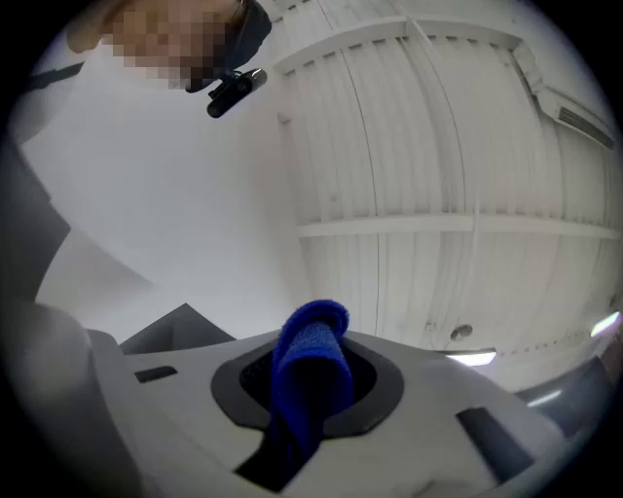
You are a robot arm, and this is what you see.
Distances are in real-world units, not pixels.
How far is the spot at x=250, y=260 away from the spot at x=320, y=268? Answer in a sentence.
The vector from the spot at x=250, y=260 to the spot at x=320, y=268 has a length of 86.2 centimeters.
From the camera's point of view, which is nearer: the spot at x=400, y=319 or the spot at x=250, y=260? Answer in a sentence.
Measured from the camera, the closer of the spot at x=400, y=319 and the spot at x=250, y=260 is the spot at x=250, y=260.
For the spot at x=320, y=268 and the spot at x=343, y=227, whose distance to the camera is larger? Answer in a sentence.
Looking at the spot at x=320, y=268 and the spot at x=343, y=227, the one further back is the spot at x=320, y=268.
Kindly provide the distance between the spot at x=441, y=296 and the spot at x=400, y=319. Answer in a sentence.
The estimated distance from the spot at x=400, y=319 to the spot at x=441, y=296 is 48.4 centimeters.
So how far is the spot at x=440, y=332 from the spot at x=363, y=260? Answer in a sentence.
A string stretched from the spot at x=440, y=332 to the spot at x=363, y=260 would measure 120.0 centimeters.
